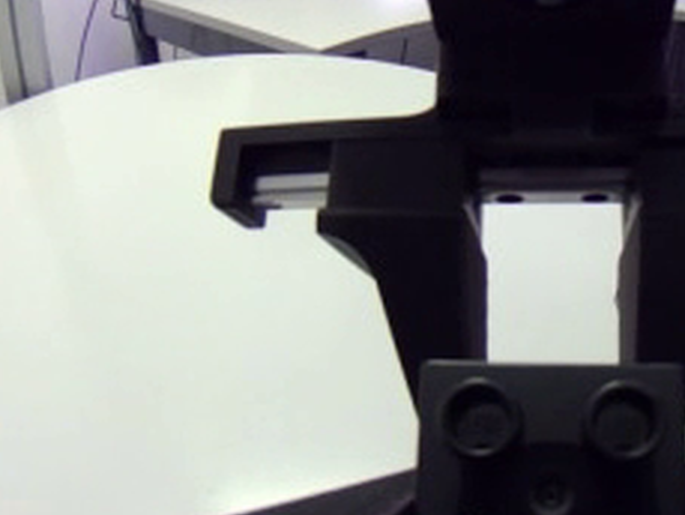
Question: depth of point 148,88
A. 18.2 inches
B. 32.5 inches
C. 58.2 inches
Answer: B. 32.5 inches

Question: Which of the two, point 160,31 or the black brick at pixel 551,492, is further from the camera?
A. the black brick at pixel 551,492
B. point 160,31
Answer: B. point 160,31

Question: What's the depth of point 530,145 in this frame?
A. 5.3 inches
B. 9.3 inches
Answer: A. 5.3 inches

Question: Where along the depth axis is point 243,327, counting from the camera?
A. 18.2 inches
B. 28.9 inches
Answer: A. 18.2 inches

Question: How far is point 530,145 away from the black brick at pixel 551,492?
A. 10.4 inches
B. 3.1 inches
C. 1.7 inches
D. 5.7 inches
Answer: B. 3.1 inches

Question: What is the depth value of point 411,79?
A. 53.1 inches
B. 31.5 inches
Answer: B. 31.5 inches

Question: Give me the depth of point 270,181.
A. 3.5 inches
B. 6.6 inches
C. 1.9 inches
Answer: B. 6.6 inches

Question: What is the true 3D distance from point 411,79 to point 432,471?
A. 29.8 inches
B. 45.5 inches
Answer: A. 29.8 inches

